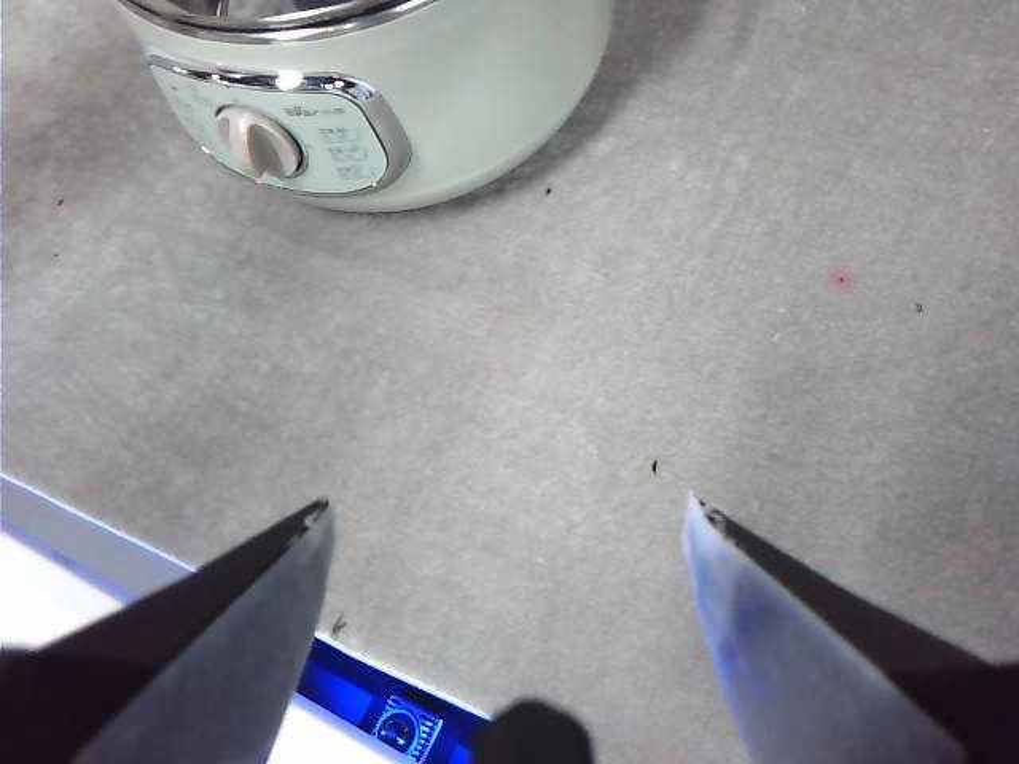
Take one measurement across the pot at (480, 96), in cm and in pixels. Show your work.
Actual size ≈ 19.9 cm
Opposite edges: (171, 106), (575, 106)
Size in pixels = 575 − 171 = 404 px
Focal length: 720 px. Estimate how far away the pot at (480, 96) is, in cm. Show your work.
Distance = focal length × actual size ÷ size in pixels = 720 × 19.9 ÷ 404 = 35.5 cm
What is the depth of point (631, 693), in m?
0.300
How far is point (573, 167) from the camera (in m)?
0.399
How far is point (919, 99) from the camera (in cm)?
38.3
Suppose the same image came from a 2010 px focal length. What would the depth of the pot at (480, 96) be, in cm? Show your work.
Distance = focal length × actual size ÷ size in pixels = 2010 × 19.9 ÷ 404 = 99.0 cm
